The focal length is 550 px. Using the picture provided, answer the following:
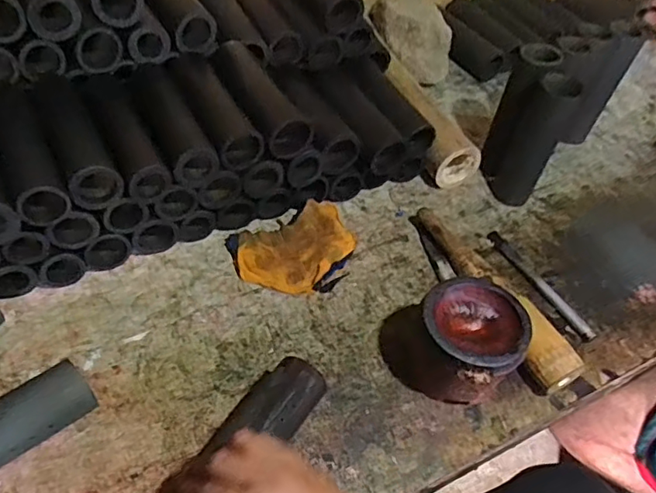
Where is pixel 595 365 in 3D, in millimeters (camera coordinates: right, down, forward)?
(307, 139, 635)

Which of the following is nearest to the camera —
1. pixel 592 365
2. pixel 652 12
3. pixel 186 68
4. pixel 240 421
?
pixel 240 421

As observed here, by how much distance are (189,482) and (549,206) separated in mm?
646

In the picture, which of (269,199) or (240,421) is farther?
(269,199)

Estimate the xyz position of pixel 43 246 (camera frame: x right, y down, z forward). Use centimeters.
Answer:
(-30.8, 0.1, 58.7)

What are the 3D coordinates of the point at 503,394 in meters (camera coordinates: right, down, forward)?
(0.194, 0.165, 0.602)

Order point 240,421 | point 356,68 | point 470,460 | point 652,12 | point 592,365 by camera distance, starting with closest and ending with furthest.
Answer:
point 240,421 < point 470,460 < point 592,365 < point 356,68 < point 652,12

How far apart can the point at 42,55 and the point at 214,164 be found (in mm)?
253

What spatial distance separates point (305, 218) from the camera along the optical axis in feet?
2.415

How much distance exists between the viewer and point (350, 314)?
64.6cm

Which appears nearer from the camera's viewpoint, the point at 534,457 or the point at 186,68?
the point at 186,68

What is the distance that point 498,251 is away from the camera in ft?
2.465

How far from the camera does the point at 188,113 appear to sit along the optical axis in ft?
2.136

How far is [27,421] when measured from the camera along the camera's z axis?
0.469 m

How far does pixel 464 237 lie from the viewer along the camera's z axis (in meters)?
0.766

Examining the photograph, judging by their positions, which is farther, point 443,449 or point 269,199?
point 269,199

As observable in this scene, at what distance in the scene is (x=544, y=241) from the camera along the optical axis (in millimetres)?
784

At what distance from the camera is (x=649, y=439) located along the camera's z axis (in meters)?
0.719

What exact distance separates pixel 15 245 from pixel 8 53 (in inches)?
8.44

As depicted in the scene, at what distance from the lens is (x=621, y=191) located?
0.891m

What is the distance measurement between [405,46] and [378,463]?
27.58 inches

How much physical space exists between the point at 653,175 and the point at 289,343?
685mm

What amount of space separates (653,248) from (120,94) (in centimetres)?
75.4
